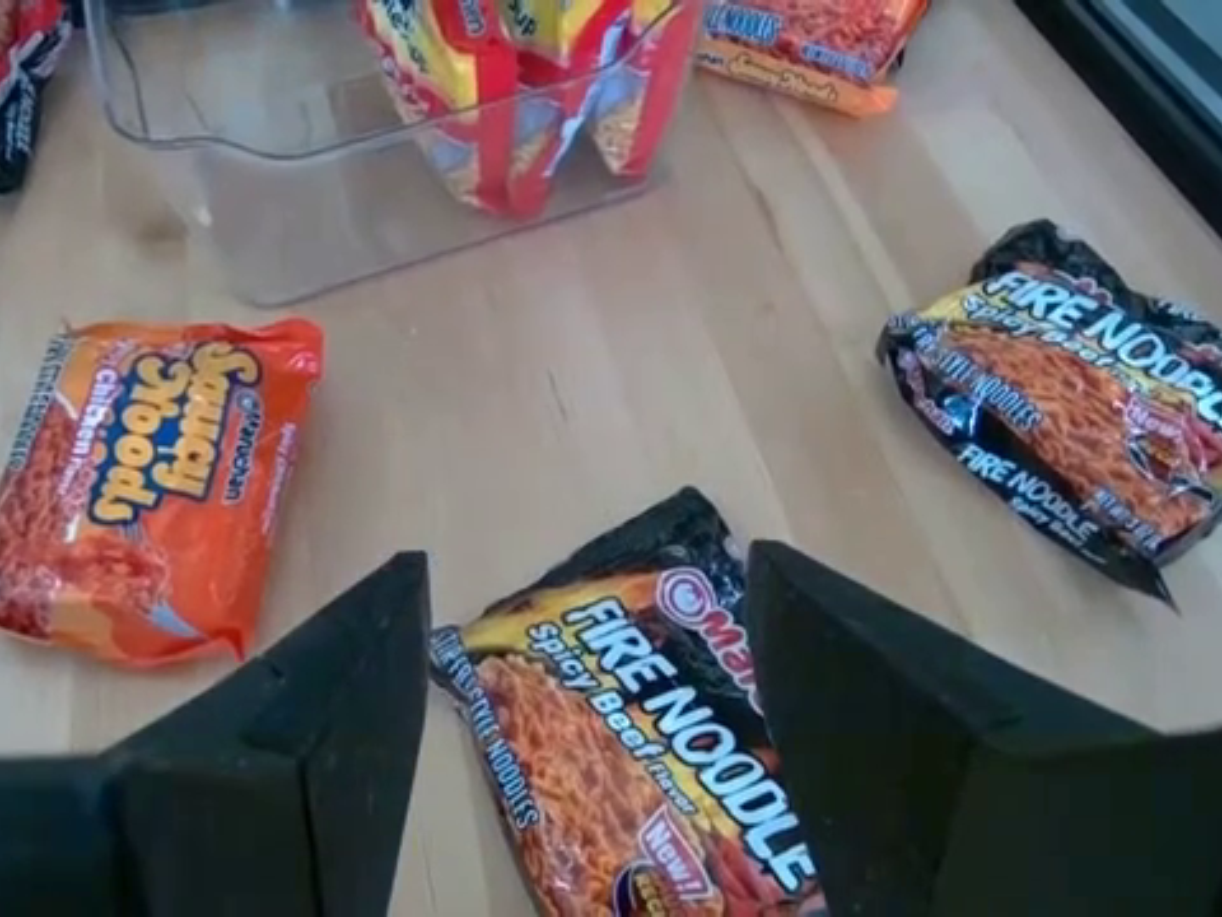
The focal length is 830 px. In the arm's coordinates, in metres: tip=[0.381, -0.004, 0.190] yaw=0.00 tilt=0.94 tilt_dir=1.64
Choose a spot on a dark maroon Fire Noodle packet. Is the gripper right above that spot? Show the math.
Dark maroon Fire Noodle packet: at (640, 750)
Where the gripper would land: (582, 816)
Offset right in the picture ≈ 0.019 m
Offset up in the picture ≈ 0.018 m
Picture right, in the arm's axes = (cos(yaw), sin(yaw)) = (cos(0.00), sin(0.00)) = (1.000, 0.000)
Picture up, in the arm's axes = (-sin(yaw), cos(yaw)) = (0.000, 1.000)
Move = offset right · picture right + offset up · picture up = 0.019 · (1.000, 0.000) + 0.018 · (0.000, 1.000) = (0.019, 0.018) m
Goal = tip + move = (0.381, -0.004) + (0.019, 0.018) = (0.400, 0.014) m
Length of the move = √(0.019² + 0.018²) = 0.026 m
Lined up (within 0.02 m)? 0.026 ≥ 0.02, so no
